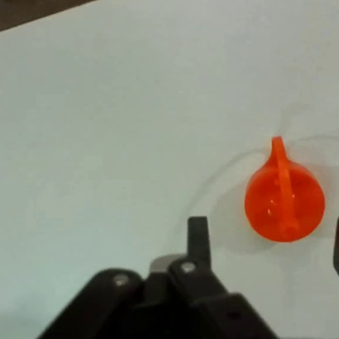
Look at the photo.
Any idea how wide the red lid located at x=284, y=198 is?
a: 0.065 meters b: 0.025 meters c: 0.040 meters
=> c
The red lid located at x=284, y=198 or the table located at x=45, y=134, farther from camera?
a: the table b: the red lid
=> a
